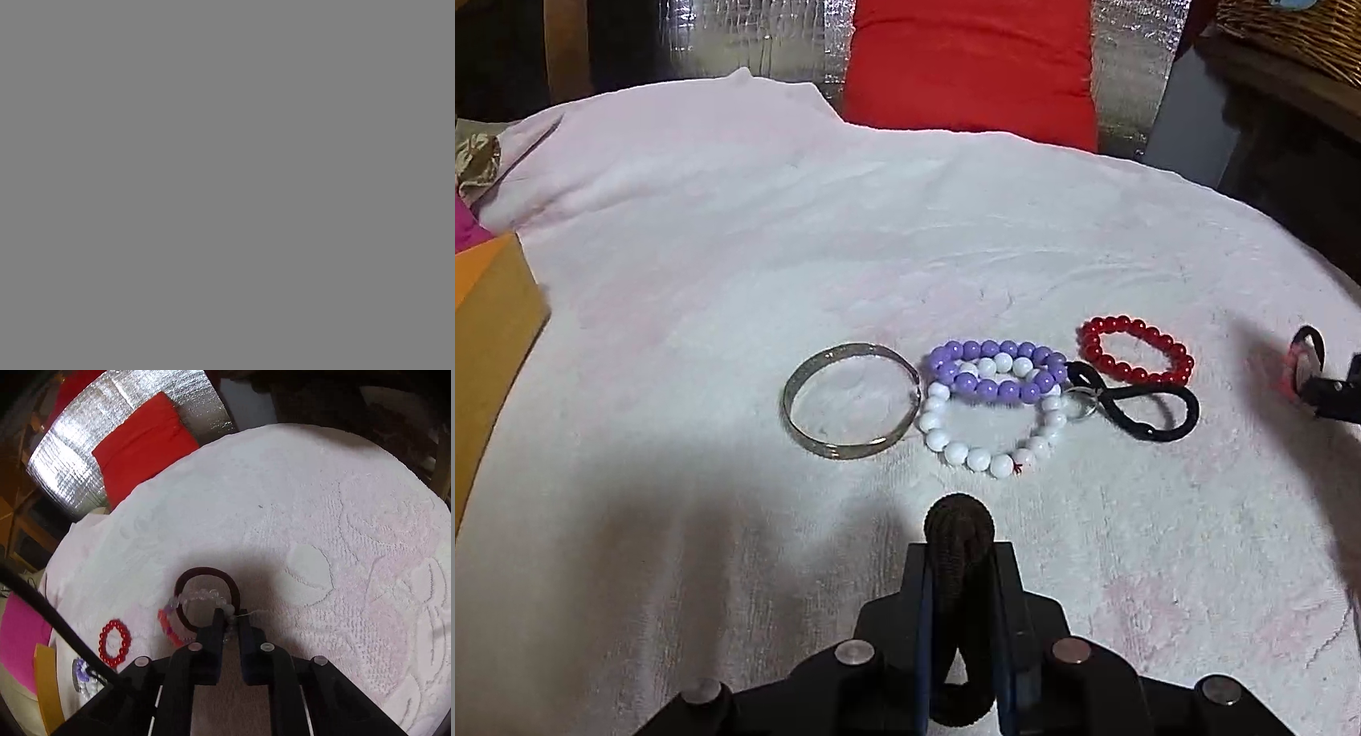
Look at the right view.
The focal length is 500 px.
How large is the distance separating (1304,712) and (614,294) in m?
0.427

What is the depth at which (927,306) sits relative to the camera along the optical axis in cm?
26.9

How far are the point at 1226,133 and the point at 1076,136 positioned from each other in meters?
0.498

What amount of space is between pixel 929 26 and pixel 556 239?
623mm

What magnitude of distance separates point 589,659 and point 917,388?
0.179m

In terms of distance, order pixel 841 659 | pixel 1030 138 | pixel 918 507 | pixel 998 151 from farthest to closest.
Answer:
pixel 1030 138
pixel 998 151
pixel 918 507
pixel 841 659

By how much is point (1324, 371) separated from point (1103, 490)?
253 millimetres

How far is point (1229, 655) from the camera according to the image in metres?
0.132

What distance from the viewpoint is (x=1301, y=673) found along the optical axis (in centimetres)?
12.1

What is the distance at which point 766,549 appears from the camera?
6.49 inches

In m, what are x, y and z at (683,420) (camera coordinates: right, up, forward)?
(-0.102, -0.021, 0.207)

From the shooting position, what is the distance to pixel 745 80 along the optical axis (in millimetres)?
516

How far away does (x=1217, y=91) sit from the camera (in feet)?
2.589

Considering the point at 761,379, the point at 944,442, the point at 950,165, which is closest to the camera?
the point at 944,442

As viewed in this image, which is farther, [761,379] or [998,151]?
[998,151]

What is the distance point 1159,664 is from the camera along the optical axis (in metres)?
0.132

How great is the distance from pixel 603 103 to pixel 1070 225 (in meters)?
0.575

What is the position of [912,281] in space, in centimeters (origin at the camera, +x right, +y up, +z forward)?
(0.3, 5.1, 28.7)

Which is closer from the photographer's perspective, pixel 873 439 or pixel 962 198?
pixel 873 439

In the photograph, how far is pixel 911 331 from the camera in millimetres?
254

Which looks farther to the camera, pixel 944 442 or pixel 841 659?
pixel 944 442

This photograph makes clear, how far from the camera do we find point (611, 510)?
0.170 m

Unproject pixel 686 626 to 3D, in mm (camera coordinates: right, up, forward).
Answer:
(-78, -85, 140)
